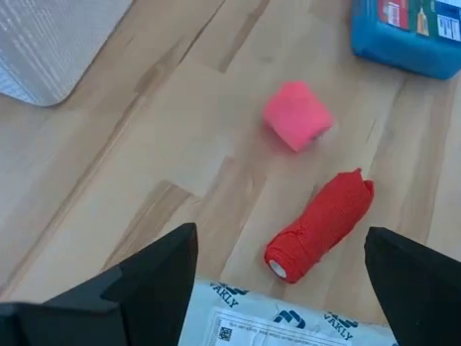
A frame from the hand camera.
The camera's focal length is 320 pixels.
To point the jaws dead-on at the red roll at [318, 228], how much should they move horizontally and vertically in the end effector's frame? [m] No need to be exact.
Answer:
right 0.05, down 0.09
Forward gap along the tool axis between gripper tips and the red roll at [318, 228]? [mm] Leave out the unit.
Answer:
173
